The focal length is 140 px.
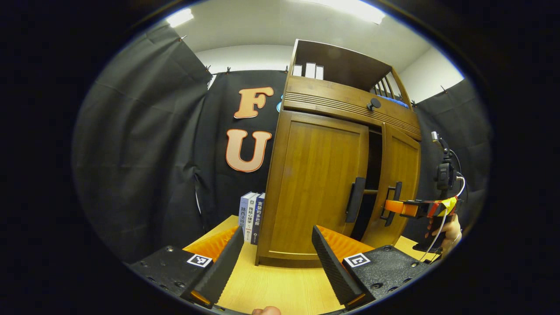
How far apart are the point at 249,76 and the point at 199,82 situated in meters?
0.410

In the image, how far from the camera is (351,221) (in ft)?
0.970

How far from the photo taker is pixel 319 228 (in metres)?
0.131

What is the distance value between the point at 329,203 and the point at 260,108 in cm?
82.6

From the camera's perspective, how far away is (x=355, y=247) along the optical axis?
0.262 ft

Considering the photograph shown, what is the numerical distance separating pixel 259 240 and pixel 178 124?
86.1 centimetres

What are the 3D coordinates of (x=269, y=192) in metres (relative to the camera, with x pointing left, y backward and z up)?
(0.024, -0.339, -0.092)

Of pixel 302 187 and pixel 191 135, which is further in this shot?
pixel 191 135

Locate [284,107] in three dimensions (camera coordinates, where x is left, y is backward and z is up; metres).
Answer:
(-0.014, -0.362, 0.162)

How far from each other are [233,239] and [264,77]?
1164mm

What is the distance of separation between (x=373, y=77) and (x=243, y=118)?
0.915 metres

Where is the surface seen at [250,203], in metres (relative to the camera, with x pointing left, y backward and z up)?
(0.115, -0.524, -0.199)

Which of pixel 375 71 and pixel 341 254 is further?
pixel 375 71

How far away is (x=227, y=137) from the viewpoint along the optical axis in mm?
916

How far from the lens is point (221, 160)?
3.010ft

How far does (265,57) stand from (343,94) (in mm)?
1074

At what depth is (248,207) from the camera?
1.717ft

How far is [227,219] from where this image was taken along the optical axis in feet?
2.419

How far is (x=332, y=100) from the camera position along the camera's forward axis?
0.350 meters

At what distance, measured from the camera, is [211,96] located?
92.5 centimetres

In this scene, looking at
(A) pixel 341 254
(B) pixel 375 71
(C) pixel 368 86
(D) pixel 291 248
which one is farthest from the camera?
(C) pixel 368 86

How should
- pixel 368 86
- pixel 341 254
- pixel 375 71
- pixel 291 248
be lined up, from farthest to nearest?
pixel 368 86
pixel 375 71
pixel 291 248
pixel 341 254

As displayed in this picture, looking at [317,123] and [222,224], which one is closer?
[317,123]
